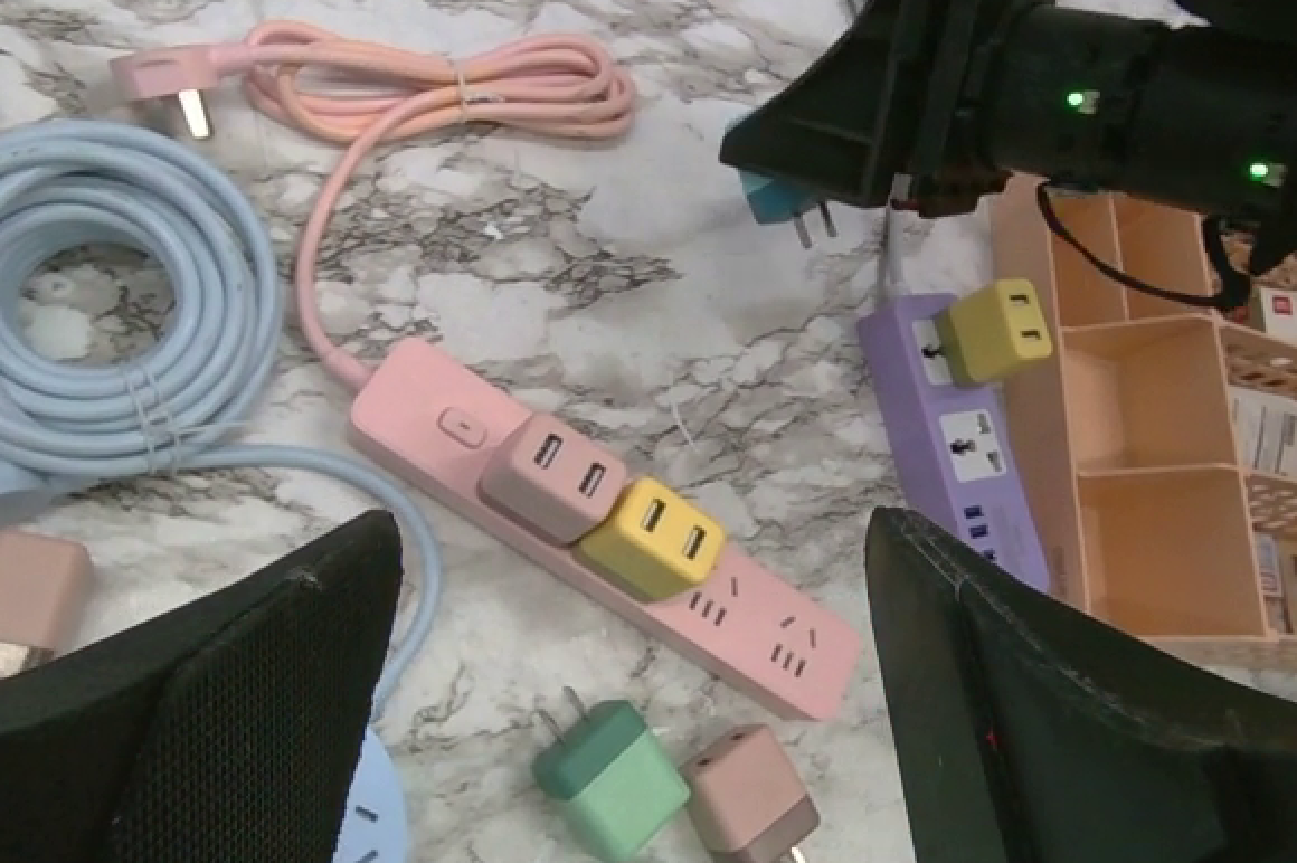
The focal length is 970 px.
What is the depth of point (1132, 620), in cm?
49.8
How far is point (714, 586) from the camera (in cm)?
39.3
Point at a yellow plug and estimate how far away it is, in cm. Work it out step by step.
Position in the image: (654, 546)
Endpoints: (611, 514), (701, 581)
Apparent span = √((701 − 611)² + (581 − 514)²) = 112 px
True span ≈ 4.0 cm
Depth = focal length × true span / apparent span = 970 × 4.0 / 112 = 34.6 cm
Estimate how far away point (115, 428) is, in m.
0.309
